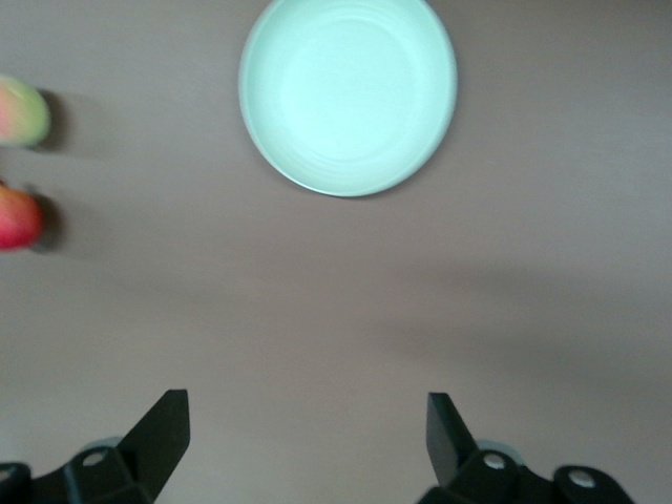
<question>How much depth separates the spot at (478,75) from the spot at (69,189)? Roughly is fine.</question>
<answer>85 mm.</answer>
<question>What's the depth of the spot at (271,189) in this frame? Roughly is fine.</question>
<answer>486 mm.</answer>
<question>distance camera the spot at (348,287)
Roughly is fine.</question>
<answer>499 mm.</answer>
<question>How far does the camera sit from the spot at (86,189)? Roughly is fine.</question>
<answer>516 mm.</answer>
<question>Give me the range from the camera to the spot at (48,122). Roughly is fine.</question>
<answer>489 mm.</answer>
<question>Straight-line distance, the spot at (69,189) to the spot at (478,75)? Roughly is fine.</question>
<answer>515 mm.</answer>
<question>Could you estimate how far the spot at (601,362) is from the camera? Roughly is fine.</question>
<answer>480 mm.</answer>
